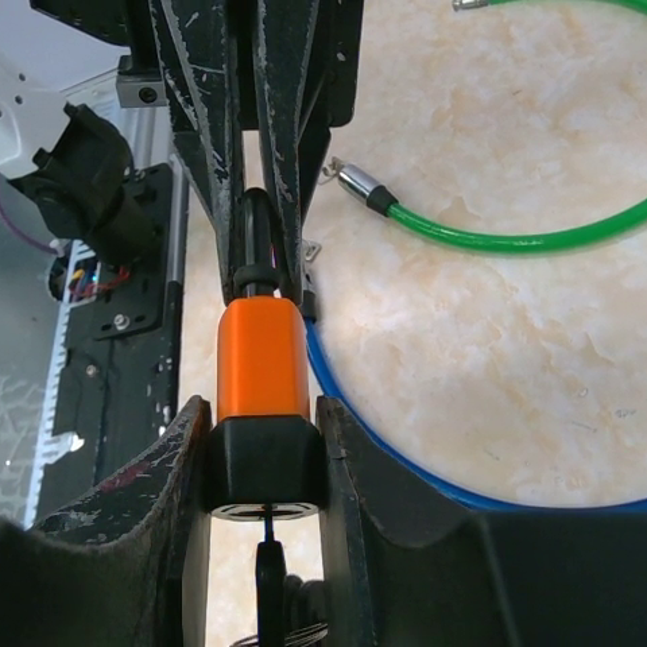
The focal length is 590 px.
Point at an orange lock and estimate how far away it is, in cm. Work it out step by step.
Location: (263, 378)
Endpoints: (218, 359), (306, 357)
Size in pixels = √((306 − 218)² + (359 − 357)²) = 88 px
Physical size ≈ 1.7 cm
Depth = focal length × physical size ÷ size in pixels = 590 × 1.7 ÷ 88 = 11.4 cm
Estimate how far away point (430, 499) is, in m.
0.083
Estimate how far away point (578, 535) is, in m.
0.033
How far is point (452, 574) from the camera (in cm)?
4.4
